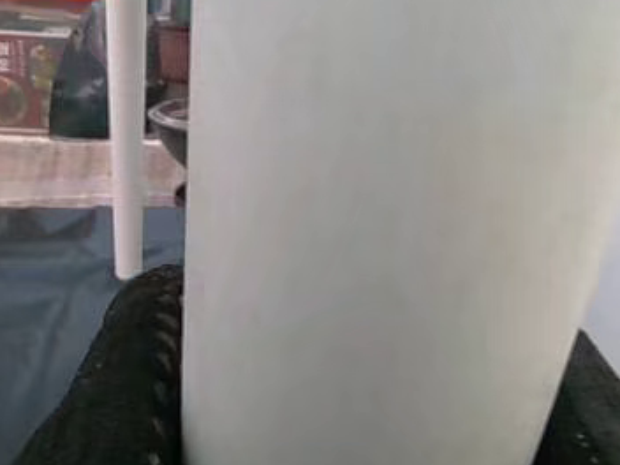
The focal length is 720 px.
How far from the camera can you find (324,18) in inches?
2.26

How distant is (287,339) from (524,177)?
2.3 centimetres

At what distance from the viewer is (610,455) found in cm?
6.1

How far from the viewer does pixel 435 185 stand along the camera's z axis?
0.058 meters

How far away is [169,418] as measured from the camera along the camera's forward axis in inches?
2.49

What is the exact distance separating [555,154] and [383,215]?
1.5cm

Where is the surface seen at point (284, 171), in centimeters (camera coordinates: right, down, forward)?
(-0.2, -0.5, 5.9)

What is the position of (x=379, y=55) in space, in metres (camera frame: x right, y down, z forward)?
(0.005, -0.014, 0.057)

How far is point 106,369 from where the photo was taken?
6.6cm

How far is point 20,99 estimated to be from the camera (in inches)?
52.82

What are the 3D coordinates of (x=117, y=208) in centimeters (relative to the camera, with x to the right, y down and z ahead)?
(-17.2, -2.1, 63.0)

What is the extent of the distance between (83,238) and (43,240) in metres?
0.045

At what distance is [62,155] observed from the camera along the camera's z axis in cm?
135.6

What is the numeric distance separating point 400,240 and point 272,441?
0.019 metres

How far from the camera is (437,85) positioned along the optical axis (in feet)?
0.185

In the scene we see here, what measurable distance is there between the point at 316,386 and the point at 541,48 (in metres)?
0.031

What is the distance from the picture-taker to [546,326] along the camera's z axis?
0.057 meters

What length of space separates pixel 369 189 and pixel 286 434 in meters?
0.021
